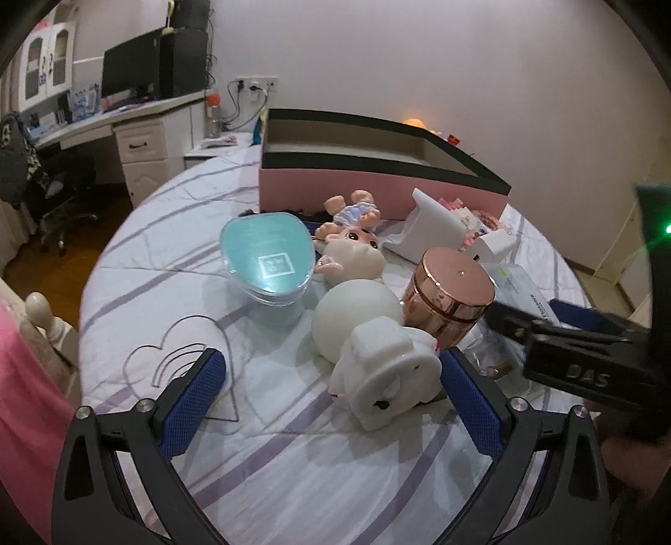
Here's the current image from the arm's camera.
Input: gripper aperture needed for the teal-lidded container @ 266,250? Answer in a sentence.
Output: The width of the teal-lidded container @ 266,250 is 0.048 metres.
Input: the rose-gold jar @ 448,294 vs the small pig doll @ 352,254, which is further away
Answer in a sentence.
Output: Out of the rose-gold jar @ 448,294 and the small pig doll @ 352,254, the one further from the camera is the small pig doll.
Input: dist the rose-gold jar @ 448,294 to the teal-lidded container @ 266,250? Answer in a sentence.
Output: From the rose-gold jar @ 448,294 to the teal-lidded container @ 266,250 it is 0.095 metres.
